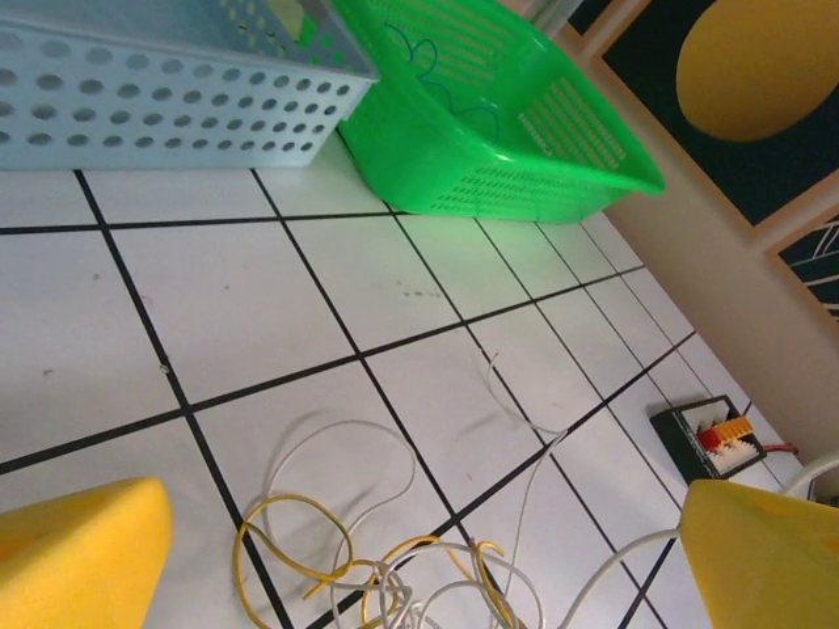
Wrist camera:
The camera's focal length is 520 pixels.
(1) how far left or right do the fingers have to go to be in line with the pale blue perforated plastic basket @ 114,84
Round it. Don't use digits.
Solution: thirteen centimetres left
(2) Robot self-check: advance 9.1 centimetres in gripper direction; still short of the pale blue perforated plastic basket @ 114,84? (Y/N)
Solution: Y
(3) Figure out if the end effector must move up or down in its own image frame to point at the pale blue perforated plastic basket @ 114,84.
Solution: up
